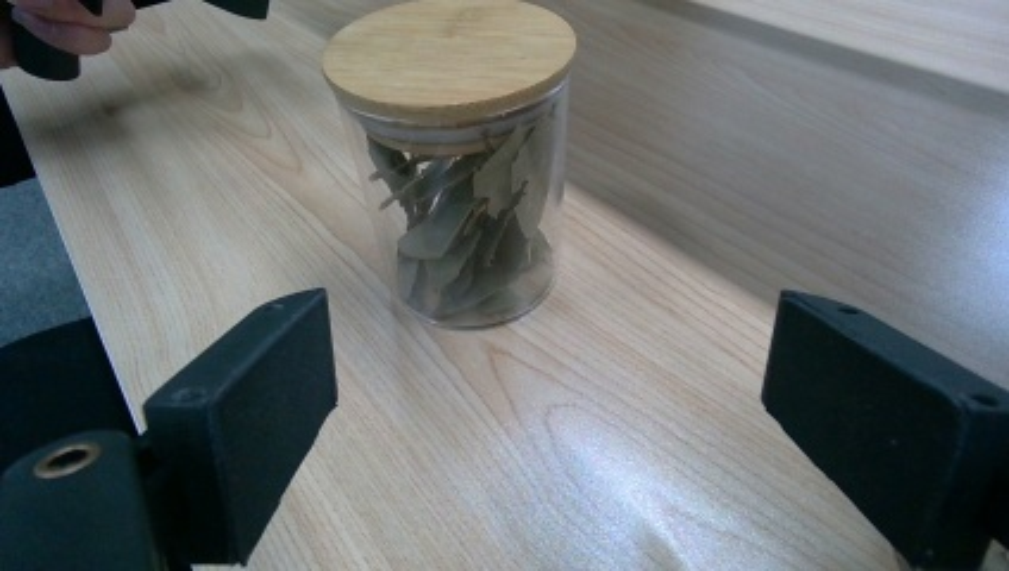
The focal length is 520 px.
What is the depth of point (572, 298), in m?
0.19
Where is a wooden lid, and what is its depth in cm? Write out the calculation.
Position in the image: (439, 63)
Endpoints: (324, 61), (569, 61)
Size in pixels = 569 - 324 = 245 px
Actual size ≈ 6.2 cm
Distance from the camera = focal length × actual size / size in pixels = 520 × 6.2 / 245 = 13.2 cm
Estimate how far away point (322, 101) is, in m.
0.29
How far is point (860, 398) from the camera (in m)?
0.07
